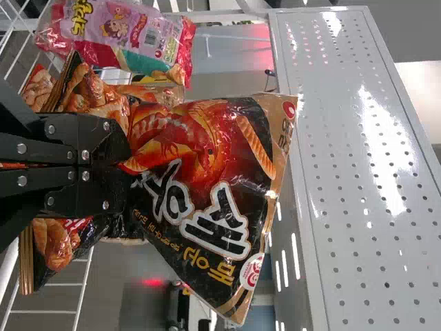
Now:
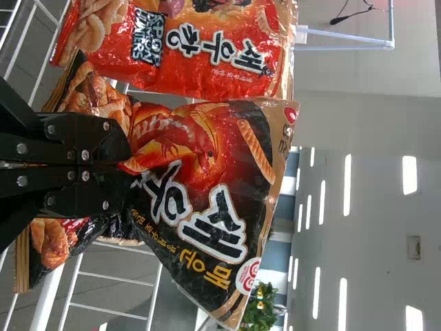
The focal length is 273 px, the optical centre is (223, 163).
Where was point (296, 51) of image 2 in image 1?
hidden
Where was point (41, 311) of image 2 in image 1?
out of view
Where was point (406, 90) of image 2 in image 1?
hidden
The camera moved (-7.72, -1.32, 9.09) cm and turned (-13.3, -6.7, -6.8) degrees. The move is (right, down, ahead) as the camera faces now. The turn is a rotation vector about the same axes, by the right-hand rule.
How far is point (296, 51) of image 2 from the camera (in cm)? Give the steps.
Match in image 1: hidden, so can't triangulate
Estimated depth: about 142.2 cm
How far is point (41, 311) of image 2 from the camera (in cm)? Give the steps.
Match in image 1: out of view, so can't triangulate
Estimated depth: about 23.0 cm
